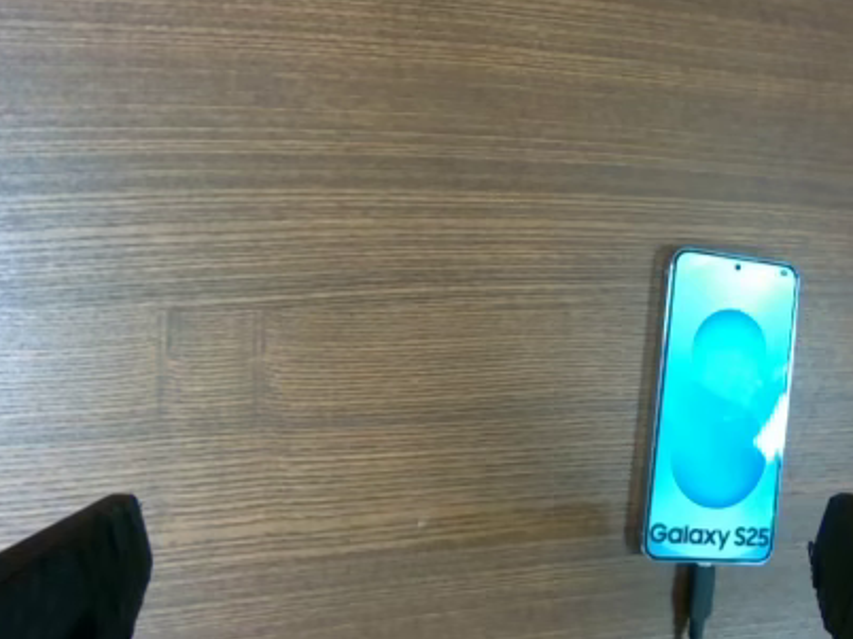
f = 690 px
Question: From end to end, how long is the phone?
Answer: Roughly 0.146 m

Question: Checking: how far is the phone from my camera right now?
Answer: Roughly 0.327 m

